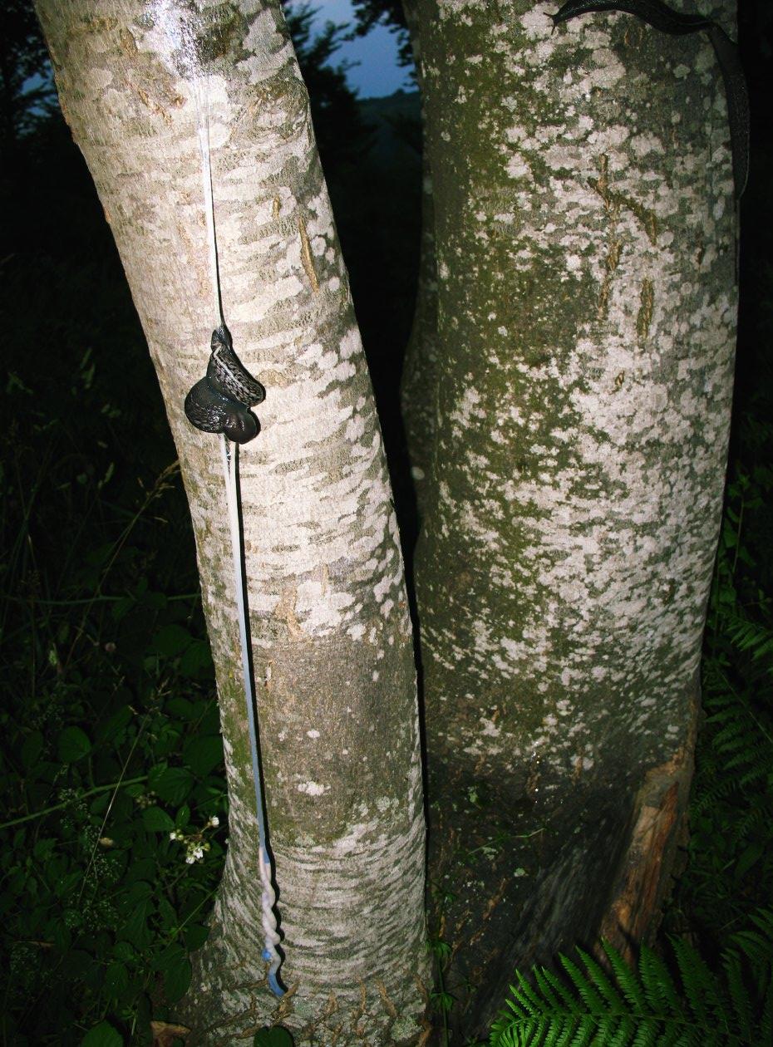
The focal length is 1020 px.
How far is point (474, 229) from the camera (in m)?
0.67
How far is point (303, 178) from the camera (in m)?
0.55
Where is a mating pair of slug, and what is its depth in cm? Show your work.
Position in the image: (225, 394)
Edges: (220, 325), (229, 439)
Span in the image = sqrt((229 - 220)^2 + (439 - 325)^2) = 114 px
True span ≈ 6.2 cm
Distance = focal length * true span / span in the image = 1020 * 6.2 / 114 = 55.5 cm
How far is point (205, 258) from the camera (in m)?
0.55
